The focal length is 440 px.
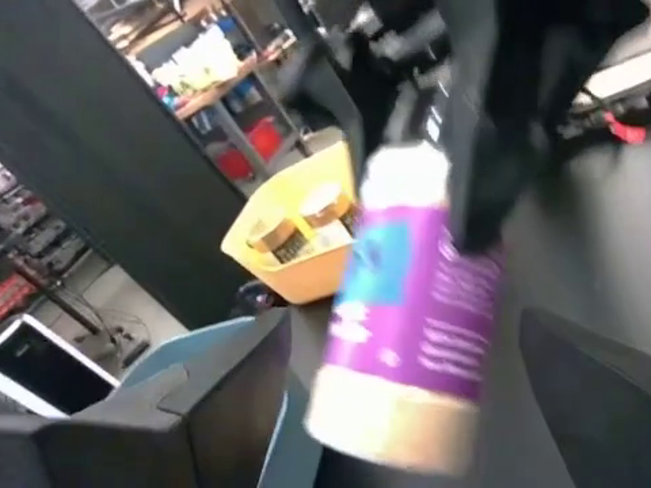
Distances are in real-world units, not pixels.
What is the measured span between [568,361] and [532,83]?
0.076m

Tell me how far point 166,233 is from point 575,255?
5.140ft

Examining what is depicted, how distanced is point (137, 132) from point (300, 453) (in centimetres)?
160.2

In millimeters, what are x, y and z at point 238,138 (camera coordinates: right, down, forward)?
(-595, -725, 3106)

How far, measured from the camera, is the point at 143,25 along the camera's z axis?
3915 millimetres

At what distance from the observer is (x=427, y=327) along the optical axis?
4.33 inches

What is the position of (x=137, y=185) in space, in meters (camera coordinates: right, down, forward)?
(-0.676, -0.214, 1.661)

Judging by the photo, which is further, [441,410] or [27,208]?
[27,208]

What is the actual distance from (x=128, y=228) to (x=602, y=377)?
1722 mm

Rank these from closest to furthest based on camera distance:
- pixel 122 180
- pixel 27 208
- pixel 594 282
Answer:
pixel 594 282 < pixel 122 180 < pixel 27 208

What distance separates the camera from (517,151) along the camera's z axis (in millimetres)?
114

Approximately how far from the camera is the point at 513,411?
30.7 cm

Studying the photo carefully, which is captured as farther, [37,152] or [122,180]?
[122,180]

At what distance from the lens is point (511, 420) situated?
0.302 metres

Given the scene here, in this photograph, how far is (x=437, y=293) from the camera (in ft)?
0.368

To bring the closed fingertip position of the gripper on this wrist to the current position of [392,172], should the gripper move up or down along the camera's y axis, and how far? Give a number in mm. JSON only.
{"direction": "up", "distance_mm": 41}

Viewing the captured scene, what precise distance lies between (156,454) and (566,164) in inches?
21.26

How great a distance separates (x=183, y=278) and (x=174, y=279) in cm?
3.9

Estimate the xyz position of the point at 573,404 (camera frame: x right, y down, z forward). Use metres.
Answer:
(0.047, 0.031, 0.079)

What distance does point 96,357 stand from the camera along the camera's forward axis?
133.34 inches

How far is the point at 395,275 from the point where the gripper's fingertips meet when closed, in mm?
14

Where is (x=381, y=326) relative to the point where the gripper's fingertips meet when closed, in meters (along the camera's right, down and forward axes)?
(-0.006, 0.001, 0.005)

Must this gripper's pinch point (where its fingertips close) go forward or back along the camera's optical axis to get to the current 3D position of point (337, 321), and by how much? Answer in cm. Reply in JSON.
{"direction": "forward", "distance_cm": 1.9}

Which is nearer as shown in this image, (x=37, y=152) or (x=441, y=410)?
(x=441, y=410)

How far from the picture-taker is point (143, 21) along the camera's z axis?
3923 mm

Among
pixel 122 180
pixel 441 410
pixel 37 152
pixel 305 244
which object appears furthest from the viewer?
pixel 122 180

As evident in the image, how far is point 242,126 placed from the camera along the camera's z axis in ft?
11.820
